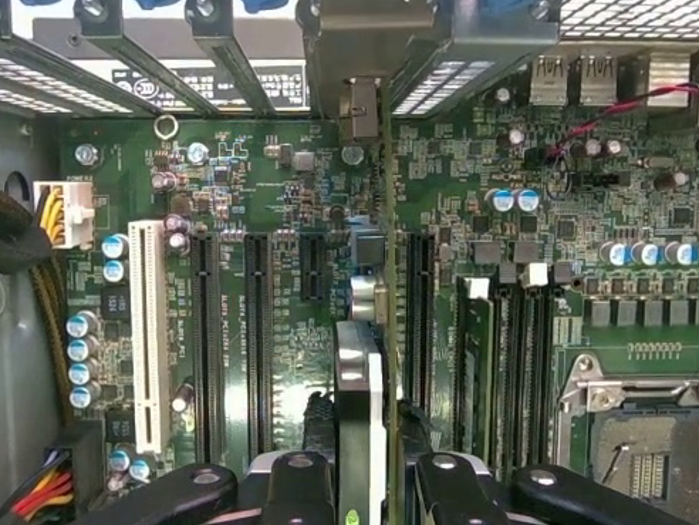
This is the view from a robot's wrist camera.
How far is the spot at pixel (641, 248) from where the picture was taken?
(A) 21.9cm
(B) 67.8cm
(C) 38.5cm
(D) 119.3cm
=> (A)
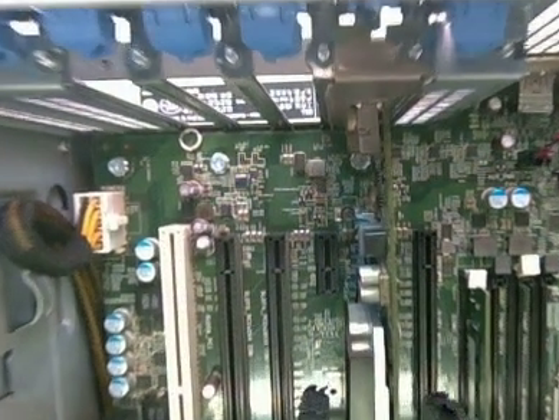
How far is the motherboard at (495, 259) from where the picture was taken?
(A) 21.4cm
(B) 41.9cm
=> (A)
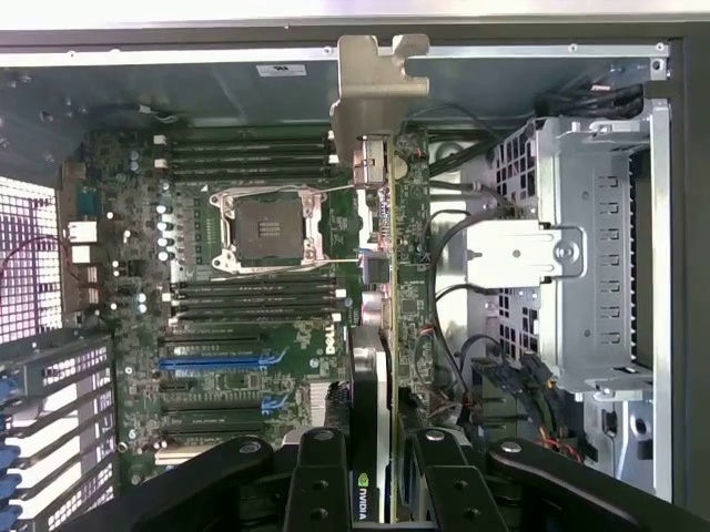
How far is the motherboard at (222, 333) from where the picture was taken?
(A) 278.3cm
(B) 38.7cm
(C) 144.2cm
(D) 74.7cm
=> (B)
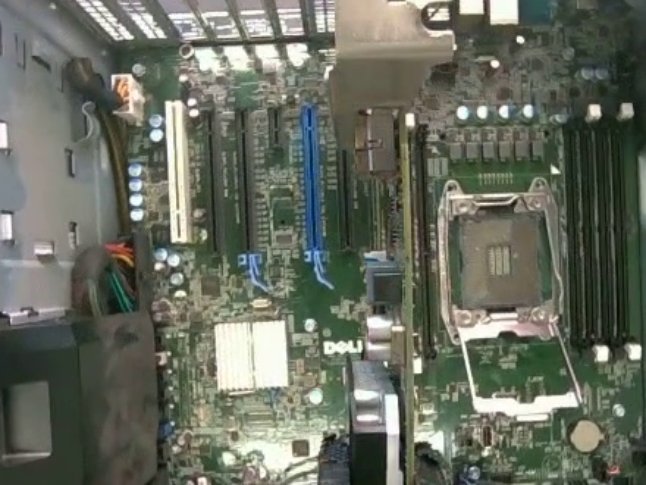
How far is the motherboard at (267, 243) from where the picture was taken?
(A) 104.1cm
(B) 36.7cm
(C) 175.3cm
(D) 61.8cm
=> (B)
